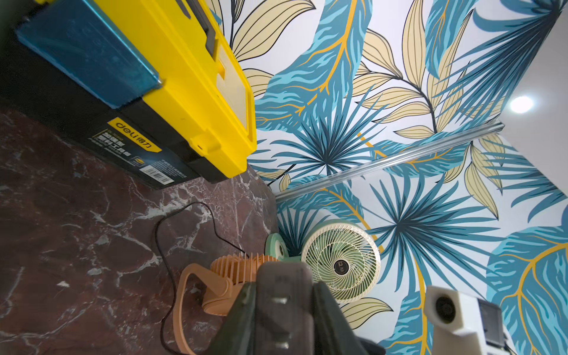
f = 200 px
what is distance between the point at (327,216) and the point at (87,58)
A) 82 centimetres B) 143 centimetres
A) 82 centimetres
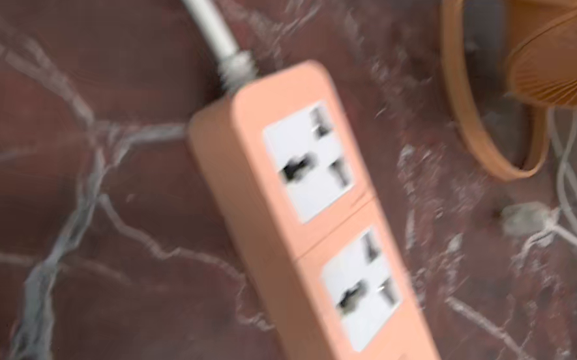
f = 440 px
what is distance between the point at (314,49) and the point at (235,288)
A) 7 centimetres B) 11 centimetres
B) 11 centimetres
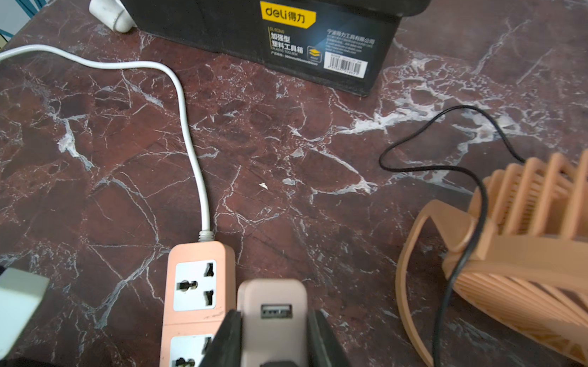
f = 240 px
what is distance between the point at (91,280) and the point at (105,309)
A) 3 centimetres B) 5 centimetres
A) 3 centimetres
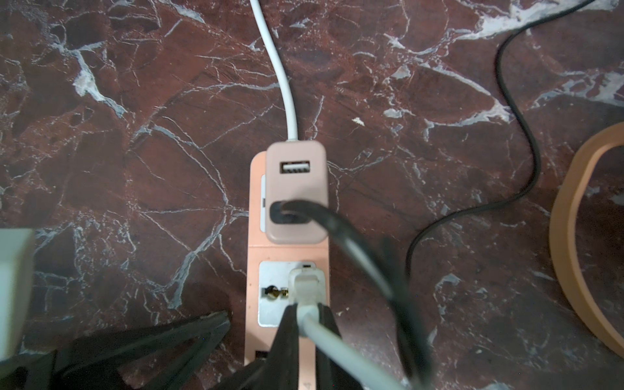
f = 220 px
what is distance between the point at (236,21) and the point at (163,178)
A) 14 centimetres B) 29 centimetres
A) 14 centimetres
